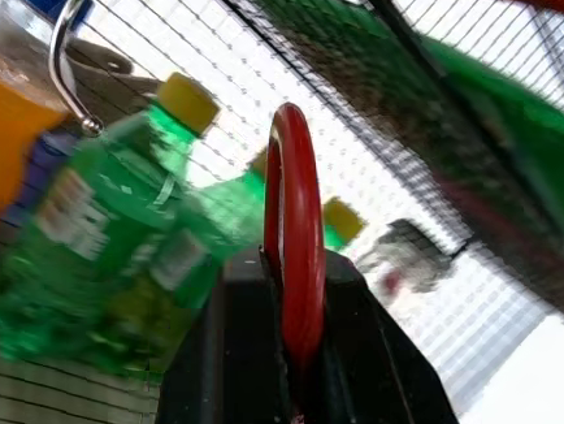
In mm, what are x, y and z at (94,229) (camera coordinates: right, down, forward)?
(-91, 8, 243)

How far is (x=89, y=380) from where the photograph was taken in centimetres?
28.9

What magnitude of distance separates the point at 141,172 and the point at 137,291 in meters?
0.090

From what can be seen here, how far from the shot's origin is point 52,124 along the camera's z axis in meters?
0.217

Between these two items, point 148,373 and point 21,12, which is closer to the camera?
point 21,12

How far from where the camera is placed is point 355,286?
0.076m

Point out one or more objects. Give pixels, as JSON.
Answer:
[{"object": "red ring", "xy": [294, 225]}]

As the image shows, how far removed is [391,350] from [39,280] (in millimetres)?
237

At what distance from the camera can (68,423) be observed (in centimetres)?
25.1

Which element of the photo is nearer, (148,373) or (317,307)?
(317,307)

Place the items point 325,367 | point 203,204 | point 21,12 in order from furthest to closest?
point 203,204
point 21,12
point 325,367

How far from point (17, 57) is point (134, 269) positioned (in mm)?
120

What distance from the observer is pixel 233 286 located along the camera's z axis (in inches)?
2.90

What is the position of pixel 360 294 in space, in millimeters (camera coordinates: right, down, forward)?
(11, 12, 74)

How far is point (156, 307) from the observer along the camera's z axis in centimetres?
30.3

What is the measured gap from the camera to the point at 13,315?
265 mm

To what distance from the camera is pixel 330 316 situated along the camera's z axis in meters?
0.069

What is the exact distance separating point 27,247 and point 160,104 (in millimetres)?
103
